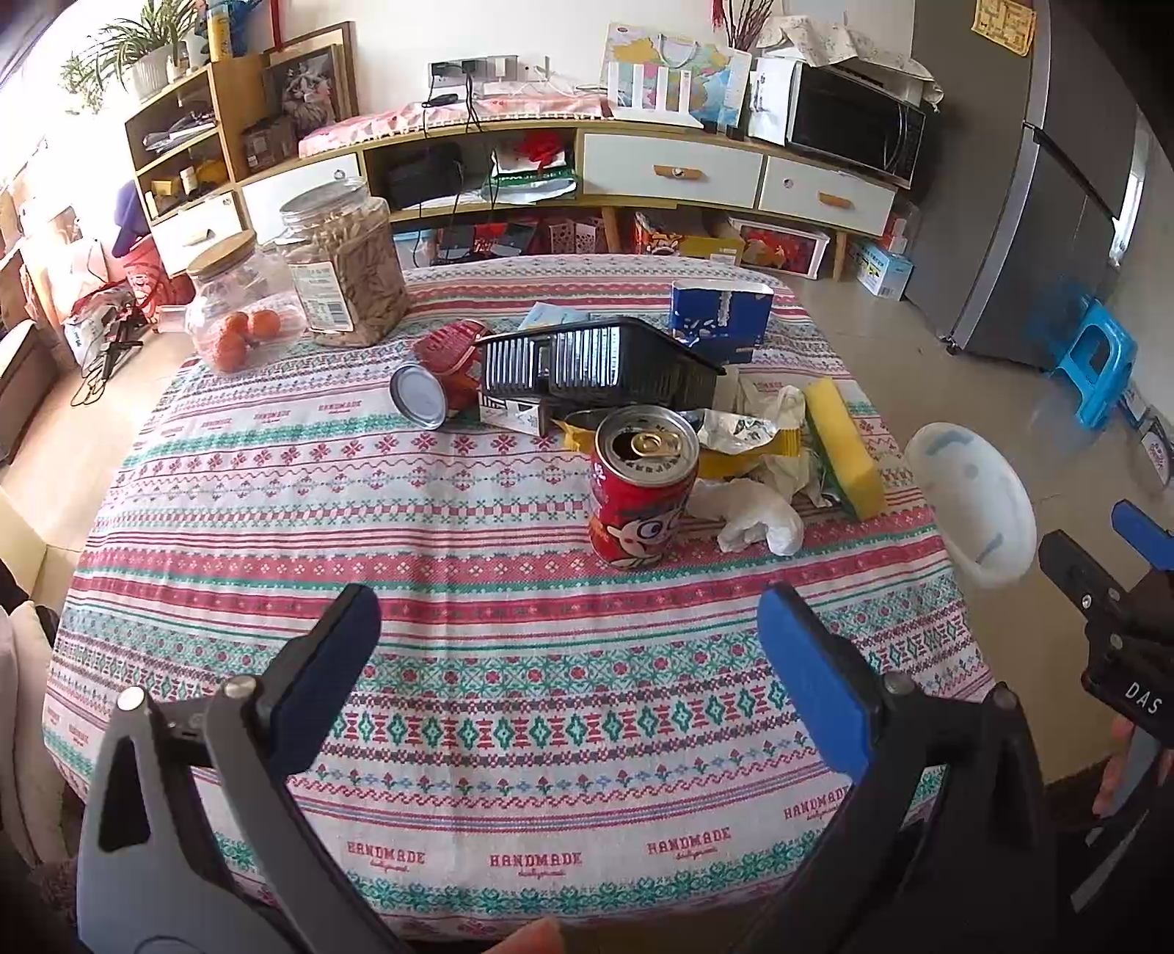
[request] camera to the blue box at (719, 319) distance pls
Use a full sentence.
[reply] Relative to the camera, the blue box at (719, 319) sits at a depth of 14.6in.
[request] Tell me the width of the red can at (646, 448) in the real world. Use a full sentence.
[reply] The width across the red can at (646, 448) works out to 1.8in.
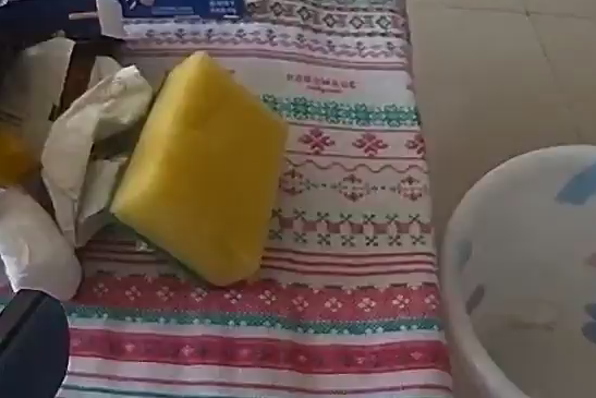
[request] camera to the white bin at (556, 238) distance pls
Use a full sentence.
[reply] Relative to the camera, the white bin at (556, 238) sits at a depth of 16.2in.
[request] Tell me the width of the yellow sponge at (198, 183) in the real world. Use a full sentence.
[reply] The width across the yellow sponge at (198, 183) works out to 2.5in.
